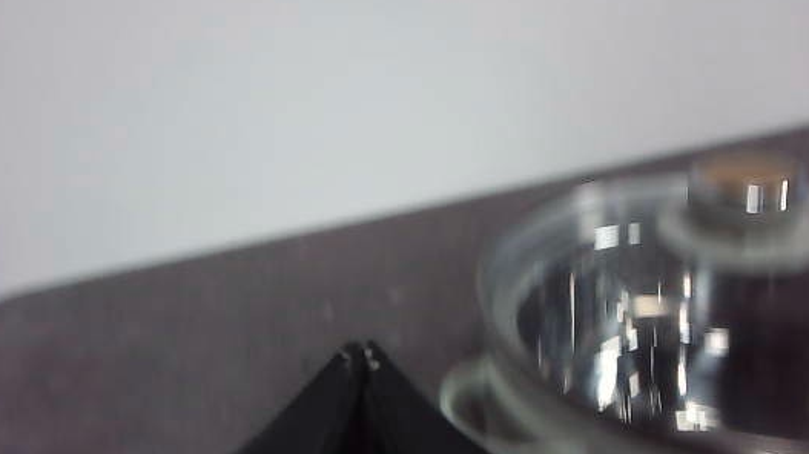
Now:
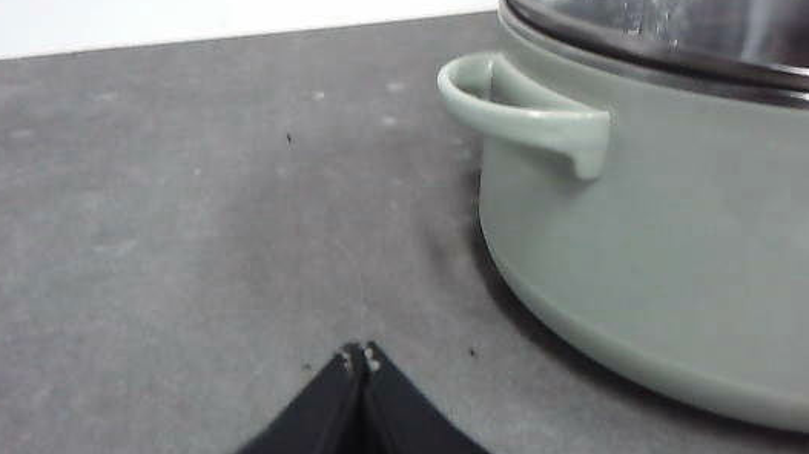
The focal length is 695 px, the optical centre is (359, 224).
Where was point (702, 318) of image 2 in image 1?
out of view
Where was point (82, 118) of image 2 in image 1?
[113, 358]
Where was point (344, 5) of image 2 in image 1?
[339, 203]
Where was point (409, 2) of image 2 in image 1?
[397, 193]
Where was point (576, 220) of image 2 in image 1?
out of view
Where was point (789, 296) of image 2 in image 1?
out of view
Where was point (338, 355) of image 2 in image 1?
on the gripper
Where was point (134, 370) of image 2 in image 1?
out of view
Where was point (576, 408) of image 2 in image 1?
out of view
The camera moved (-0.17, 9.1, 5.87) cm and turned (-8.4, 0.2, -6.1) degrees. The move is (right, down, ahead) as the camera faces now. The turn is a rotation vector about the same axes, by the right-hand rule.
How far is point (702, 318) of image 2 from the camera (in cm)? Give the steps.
In image 1: out of view, so can't triangulate
Estimated depth: about 22.8 cm
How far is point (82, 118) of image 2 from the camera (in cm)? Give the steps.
In image 1: (113, 358)
Lens distortion: small
With the camera's turn undone = (113, 358) rotated by (8.4, -0.2, 6.1) degrees = (107, 228)
Shift in y = 228 - 118 = 110 px
Pixels from centre = 228 - 224 = 4 px
Depth = (focal length * move down - pixels from centre * move ahead) / shift = (695 * 9.1 - 4 * 5.87) / 110 = (6324.5 - 23.48) / 110 = 6301.02 / 110 = 57.3 cm
